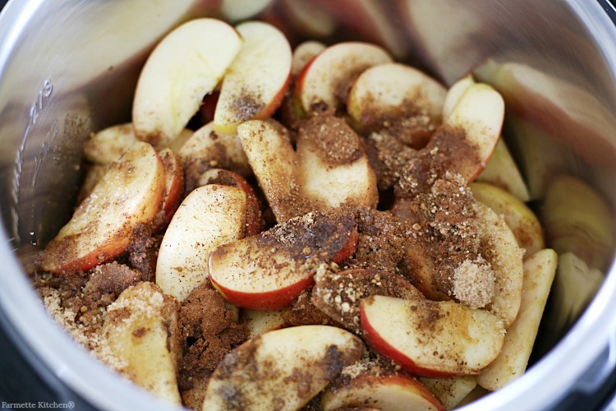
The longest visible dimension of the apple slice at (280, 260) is 2.6 inches.
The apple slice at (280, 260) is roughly 1.2 inches across.
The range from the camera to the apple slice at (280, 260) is 14.2 inches.
